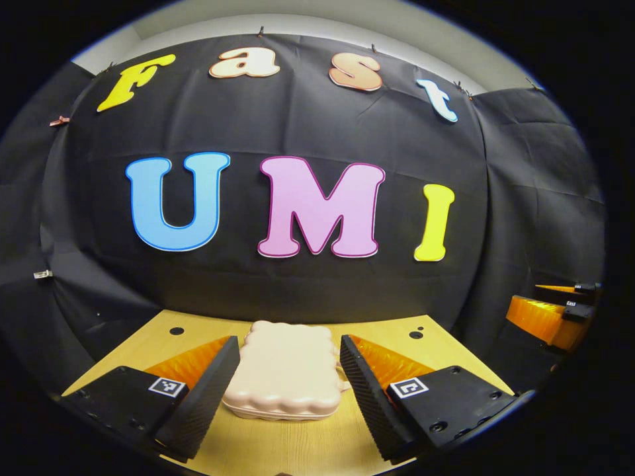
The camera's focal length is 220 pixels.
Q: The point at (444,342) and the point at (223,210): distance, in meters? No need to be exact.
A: 0.94
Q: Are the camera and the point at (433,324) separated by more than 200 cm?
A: No
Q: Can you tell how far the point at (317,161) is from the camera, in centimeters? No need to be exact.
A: 60
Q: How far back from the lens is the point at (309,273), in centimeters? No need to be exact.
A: 66
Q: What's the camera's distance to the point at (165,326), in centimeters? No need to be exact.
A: 57
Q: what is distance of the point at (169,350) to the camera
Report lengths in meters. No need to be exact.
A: 0.47
